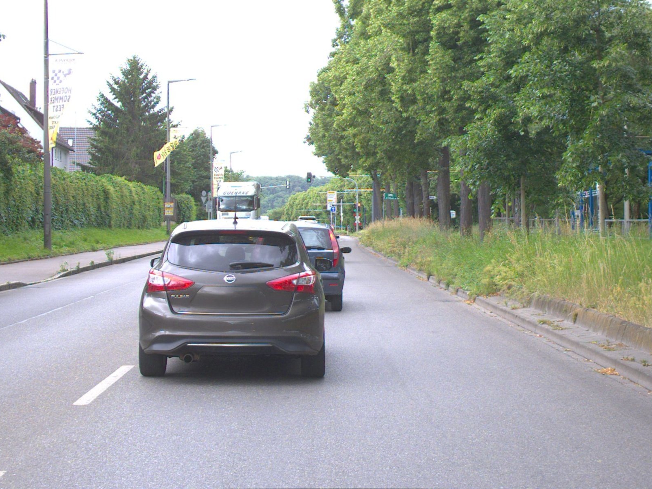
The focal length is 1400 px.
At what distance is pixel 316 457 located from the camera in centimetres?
915

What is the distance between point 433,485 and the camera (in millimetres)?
8213

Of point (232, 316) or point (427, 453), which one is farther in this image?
point (232, 316)

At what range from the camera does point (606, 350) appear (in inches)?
623

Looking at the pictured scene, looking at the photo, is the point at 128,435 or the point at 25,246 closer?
the point at 128,435

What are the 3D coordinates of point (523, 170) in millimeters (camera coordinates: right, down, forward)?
(4688, -1730, 33095)

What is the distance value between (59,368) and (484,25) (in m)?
29.0

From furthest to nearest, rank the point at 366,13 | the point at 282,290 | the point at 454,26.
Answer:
the point at 366,13 > the point at 454,26 > the point at 282,290

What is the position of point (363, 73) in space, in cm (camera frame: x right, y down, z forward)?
(165, -751, 6165)

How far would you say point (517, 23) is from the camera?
34.0 m

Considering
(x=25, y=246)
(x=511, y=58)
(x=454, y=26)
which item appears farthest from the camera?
(x=25, y=246)

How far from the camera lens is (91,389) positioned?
1267 centimetres

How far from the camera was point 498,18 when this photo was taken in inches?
1355

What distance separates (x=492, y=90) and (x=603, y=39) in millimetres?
8640

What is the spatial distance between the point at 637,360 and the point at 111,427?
648 cm

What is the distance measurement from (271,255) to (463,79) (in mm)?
27567

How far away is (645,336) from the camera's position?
51.1 feet

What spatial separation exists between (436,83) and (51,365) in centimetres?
2669

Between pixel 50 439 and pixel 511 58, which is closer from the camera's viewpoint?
pixel 50 439

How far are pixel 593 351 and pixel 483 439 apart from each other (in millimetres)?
6456

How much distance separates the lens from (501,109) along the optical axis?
33804 mm

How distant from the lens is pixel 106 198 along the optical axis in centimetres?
7460

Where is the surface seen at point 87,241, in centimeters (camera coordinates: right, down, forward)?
(-1008, -11, 5910)
